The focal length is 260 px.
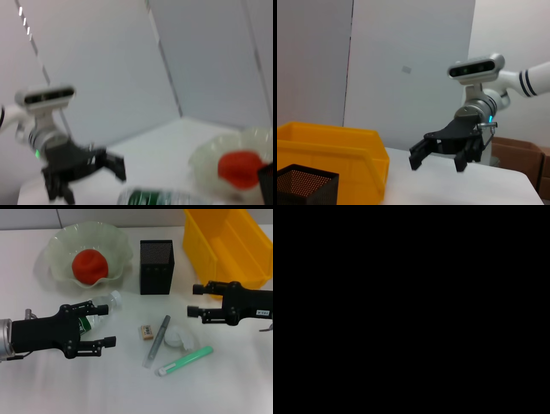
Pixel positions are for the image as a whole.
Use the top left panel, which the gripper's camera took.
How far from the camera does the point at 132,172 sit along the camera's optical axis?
63.4 cm

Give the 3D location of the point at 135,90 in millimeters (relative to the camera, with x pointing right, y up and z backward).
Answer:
(-13, 45, -909)

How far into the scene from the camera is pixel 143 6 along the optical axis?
0.89 m

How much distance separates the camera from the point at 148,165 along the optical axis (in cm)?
64.9

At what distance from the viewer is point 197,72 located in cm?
77.5

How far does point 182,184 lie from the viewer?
0.52m

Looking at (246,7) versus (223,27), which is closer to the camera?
(246,7)

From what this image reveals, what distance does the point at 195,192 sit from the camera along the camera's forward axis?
479 mm

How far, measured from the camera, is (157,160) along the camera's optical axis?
65.9 centimetres

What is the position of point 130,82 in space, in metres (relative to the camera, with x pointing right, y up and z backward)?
(-0.030, 0.072, -0.901)

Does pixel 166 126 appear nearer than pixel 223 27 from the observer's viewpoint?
No

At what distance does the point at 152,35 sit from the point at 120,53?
132 mm

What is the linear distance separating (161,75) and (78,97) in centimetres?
30.2

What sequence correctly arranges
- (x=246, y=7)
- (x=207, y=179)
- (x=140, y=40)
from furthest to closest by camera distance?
(x=140, y=40), (x=246, y=7), (x=207, y=179)

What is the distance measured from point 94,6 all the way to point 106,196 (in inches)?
23.10

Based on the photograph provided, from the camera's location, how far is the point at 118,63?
0.88 metres

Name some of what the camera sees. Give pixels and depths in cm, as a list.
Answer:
- orange [239, 164]: 42.5 cm

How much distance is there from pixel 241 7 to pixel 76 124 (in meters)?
0.60
